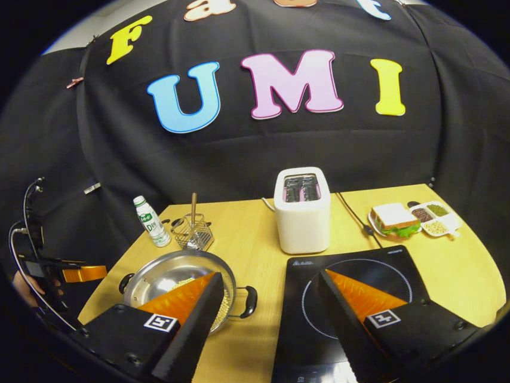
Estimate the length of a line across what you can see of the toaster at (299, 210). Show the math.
True size ≈ 11.9 cm
Opposite edges: (275, 212), (330, 208)
Apparent size = √((330 - 275)² + (212 - 208)²) = 55 px
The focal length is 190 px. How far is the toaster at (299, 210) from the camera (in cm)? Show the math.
Depth = focal length · true size / apparent size = 190 · 11.9 / 55 = 41.1 cm
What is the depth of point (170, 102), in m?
0.65
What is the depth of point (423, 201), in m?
0.54
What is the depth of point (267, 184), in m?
0.86
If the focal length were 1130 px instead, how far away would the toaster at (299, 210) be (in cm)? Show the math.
Depth = focal length · true size / apparent size = 1130 · 11.9 / 55 = 244.5 cm
